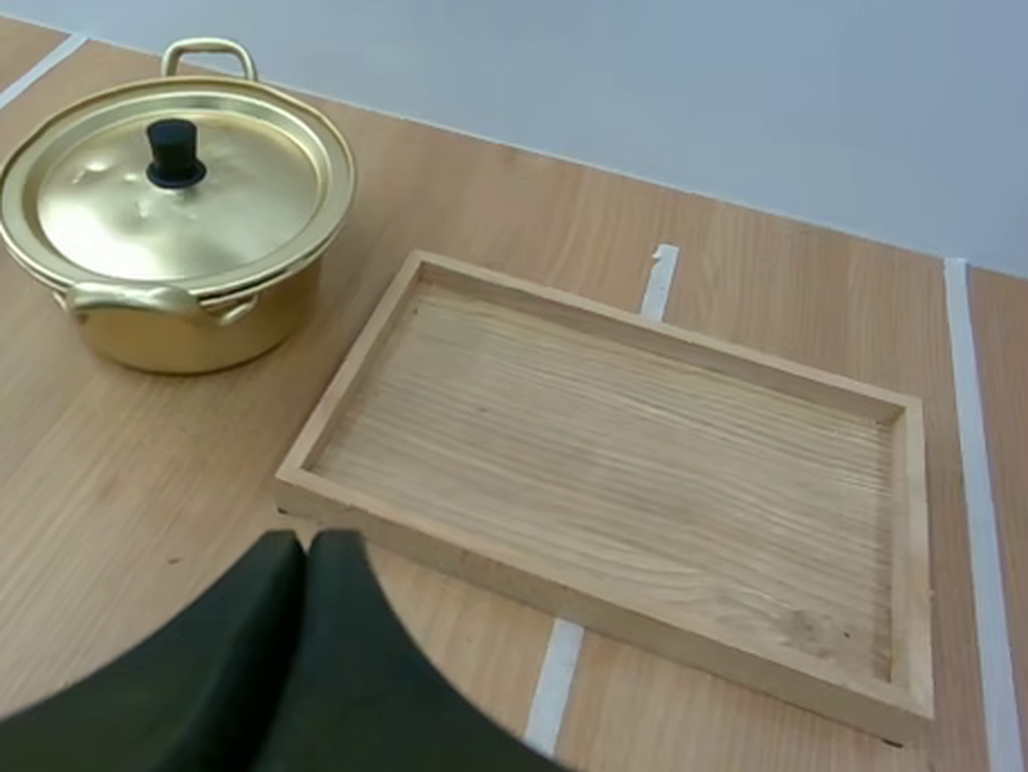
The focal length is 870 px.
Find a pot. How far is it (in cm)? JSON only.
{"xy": [176, 205], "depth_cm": 38.0}
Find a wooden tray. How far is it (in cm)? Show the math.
Pixel: (696, 497)
Opposite edges: (347, 361), (927, 578)
Size in the image = √((927 − 347)² + (578 − 361)²) = 619 px
Actual size ≈ 25.6 cm
Distance = focal length × actual size / size in the image = 870 × 25.6 / 619 = 36.0 cm
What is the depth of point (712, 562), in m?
0.359
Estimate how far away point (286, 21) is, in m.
0.589
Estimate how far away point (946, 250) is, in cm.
50.6
